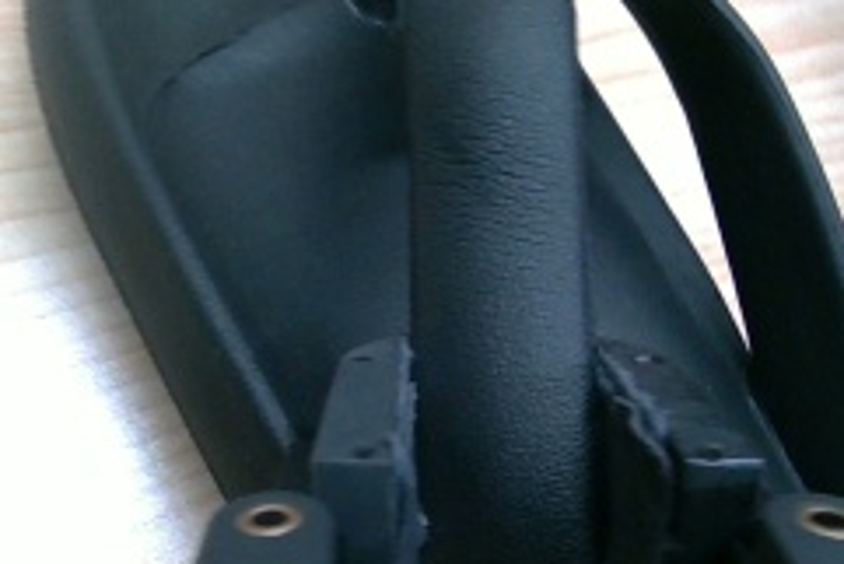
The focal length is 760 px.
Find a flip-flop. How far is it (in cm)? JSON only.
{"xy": [358, 176], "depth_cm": 13.6}
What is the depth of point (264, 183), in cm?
12.2
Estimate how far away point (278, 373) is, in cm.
9.9
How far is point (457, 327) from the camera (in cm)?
8.9
